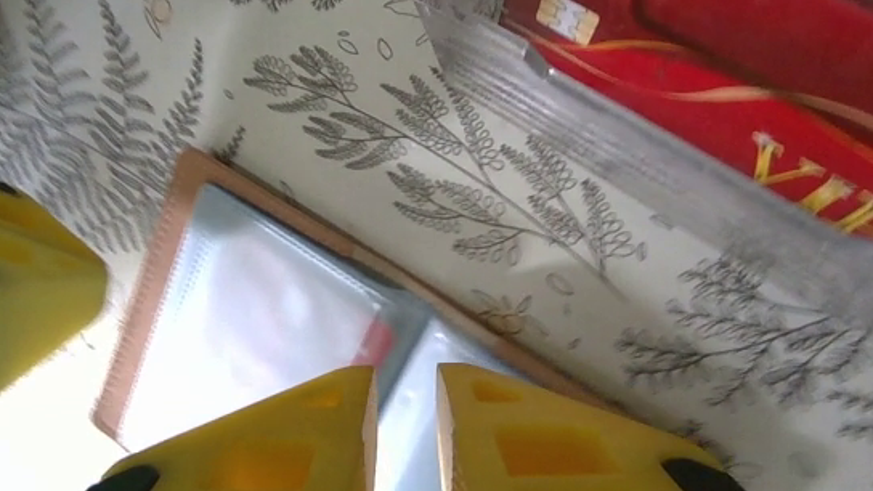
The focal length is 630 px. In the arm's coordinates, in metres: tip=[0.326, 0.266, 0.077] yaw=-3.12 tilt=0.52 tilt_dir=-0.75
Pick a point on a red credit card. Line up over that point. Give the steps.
Red credit card: pixel (686, 39)
Going straight down, the gripper lands at: (504, 282)
Error right in the image ≈ 0.038 m
Error up in the image ≈ 0.053 m
Image right, in the arm's axes = (cos(yaw), sin(yaw)) = (cos(-3.12), sin(-3.12)) = (-1.000, -0.022)
Image up, in the arm's axes = (-sin(yaw), cos(yaw)) = (0.022, -1.000)
Move = error right × image right + error up × image up = 0.038 × (-1.000, -0.022) + 0.053 × (0.022, -1.000) = (-0.037, -0.054) m
Target = tip + move = (0.326, 0.266) + (-0.037, -0.054) = (0.289, 0.212) m
Distance to move = √((-0.037)² + (-0.054)²) = 0.065 m
Already lined up (within 0.02 m)? 0.065 ≥ 0.02, so no
